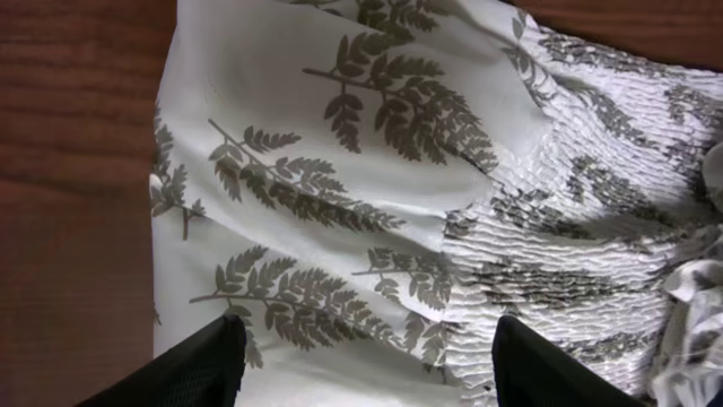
How far does the arm still need to advance before the fingertips are even with the fabric at pixel (425,175)? Round it. About 8 cm
The fabric at pixel (425,175) — left of the gripper or not? True or false? False
